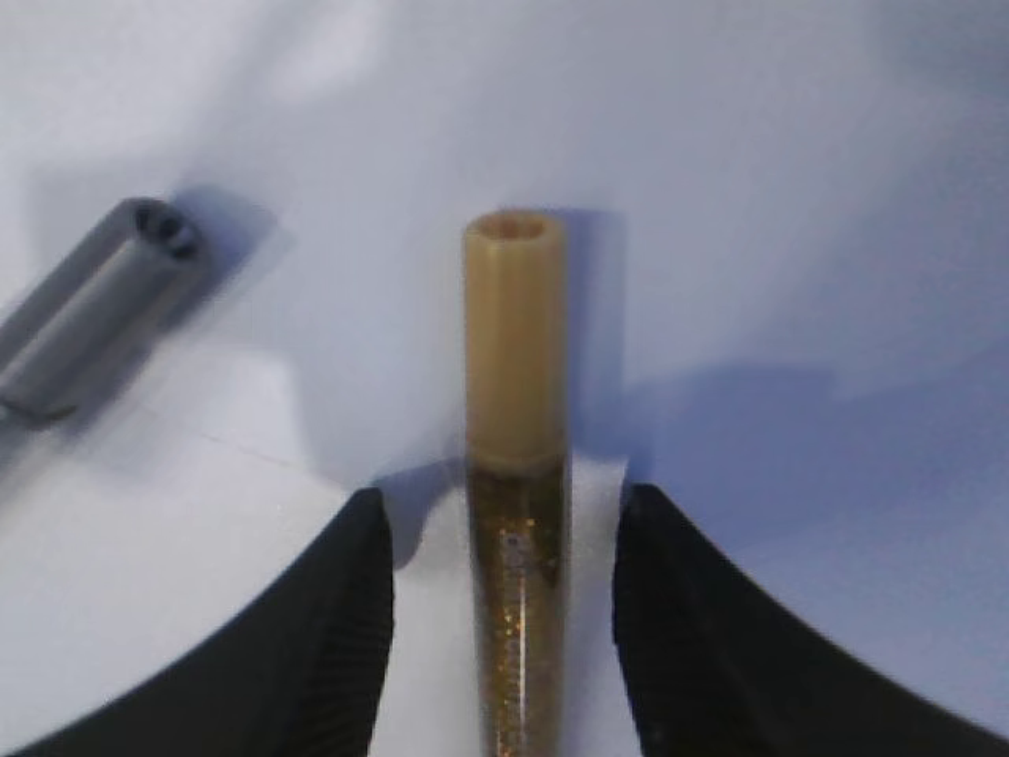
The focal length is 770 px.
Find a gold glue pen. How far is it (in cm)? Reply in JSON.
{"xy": [516, 272], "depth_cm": 9.0}
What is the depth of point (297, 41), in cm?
8.8
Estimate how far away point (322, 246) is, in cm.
10.0
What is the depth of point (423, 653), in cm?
13.6
